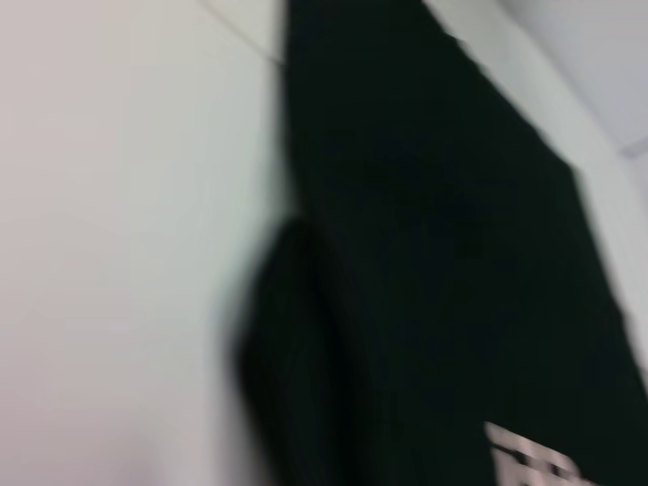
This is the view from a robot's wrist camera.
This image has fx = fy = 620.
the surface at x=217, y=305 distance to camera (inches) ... 9.9
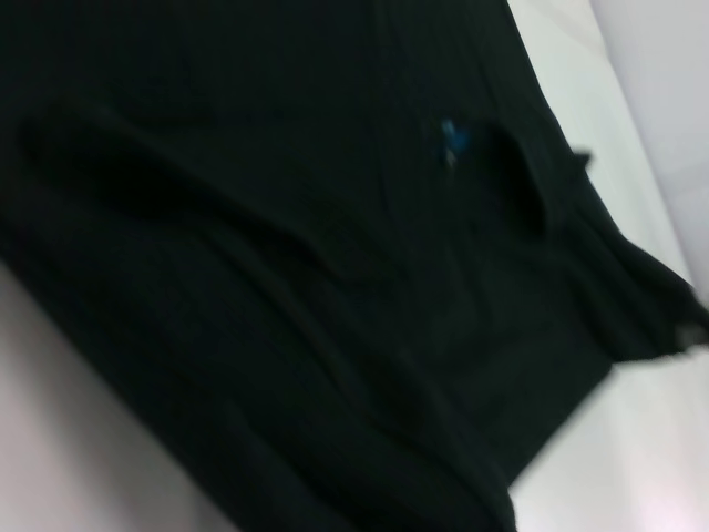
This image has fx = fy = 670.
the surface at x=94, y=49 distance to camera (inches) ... 8.2
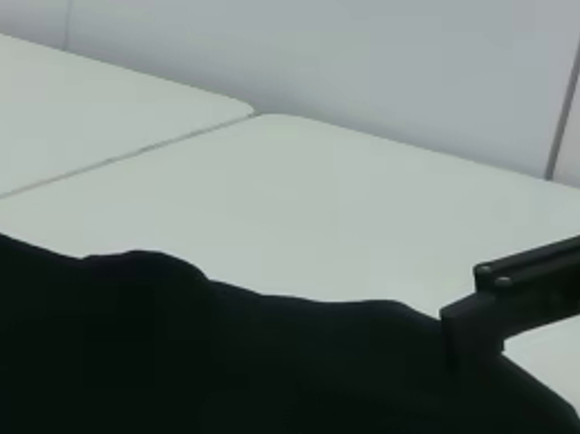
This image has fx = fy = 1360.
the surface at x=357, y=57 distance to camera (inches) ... 36.0
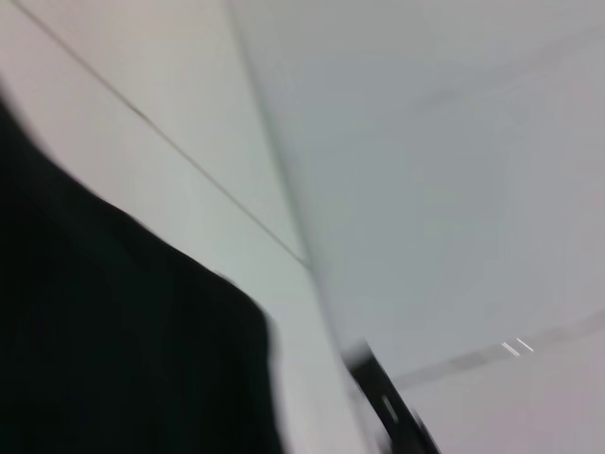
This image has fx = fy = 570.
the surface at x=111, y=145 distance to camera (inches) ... 15.1
